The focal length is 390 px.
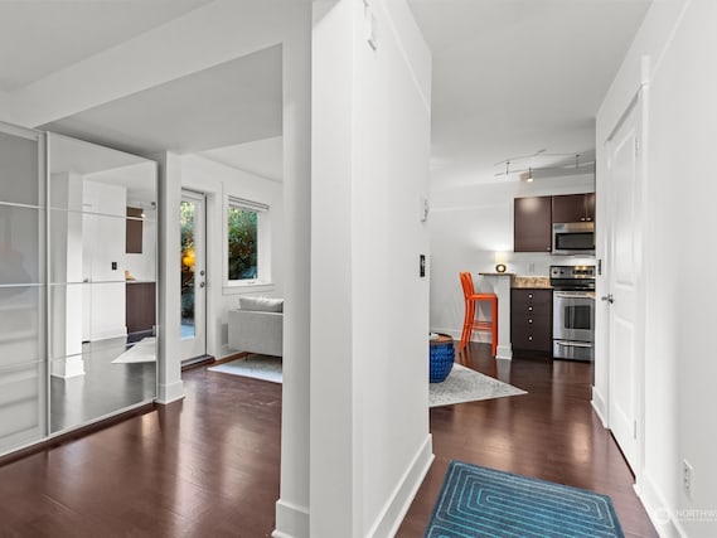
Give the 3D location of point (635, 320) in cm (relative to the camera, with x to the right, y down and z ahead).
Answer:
(149, 28, 218)

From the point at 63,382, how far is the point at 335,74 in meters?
2.79

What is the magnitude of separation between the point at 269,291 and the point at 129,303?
9.04 feet

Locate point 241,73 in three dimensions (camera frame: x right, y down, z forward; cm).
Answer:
(-62, -103, 205)

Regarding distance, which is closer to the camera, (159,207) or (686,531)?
(686,531)

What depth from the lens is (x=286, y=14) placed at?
5.80 ft

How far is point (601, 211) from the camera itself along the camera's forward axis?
3146 mm

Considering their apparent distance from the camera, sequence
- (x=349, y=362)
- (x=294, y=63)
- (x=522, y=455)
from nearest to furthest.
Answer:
1. (x=349, y=362)
2. (x=294, y=63)
3. (x=522, y=455)

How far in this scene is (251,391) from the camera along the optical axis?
11.9 ft

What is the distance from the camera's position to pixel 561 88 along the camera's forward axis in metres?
2.96

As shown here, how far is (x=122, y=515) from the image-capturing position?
1.80 metres

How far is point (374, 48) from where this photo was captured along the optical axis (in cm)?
155

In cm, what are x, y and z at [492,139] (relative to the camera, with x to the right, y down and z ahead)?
(137, -133, 409)

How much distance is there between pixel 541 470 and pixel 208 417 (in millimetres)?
2308

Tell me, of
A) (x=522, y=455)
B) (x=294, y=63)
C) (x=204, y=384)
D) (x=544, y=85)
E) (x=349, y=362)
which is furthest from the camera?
(x=204, y=384)

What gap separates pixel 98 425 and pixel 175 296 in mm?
1114

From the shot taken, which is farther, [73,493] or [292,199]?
[73,493]

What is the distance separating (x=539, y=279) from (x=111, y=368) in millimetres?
5109

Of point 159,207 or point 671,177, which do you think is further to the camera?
point 159,207

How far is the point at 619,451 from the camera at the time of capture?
251 cm

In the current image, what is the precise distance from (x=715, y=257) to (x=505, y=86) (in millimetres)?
2052

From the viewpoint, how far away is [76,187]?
8.92ft

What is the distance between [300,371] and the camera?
163 centimetres
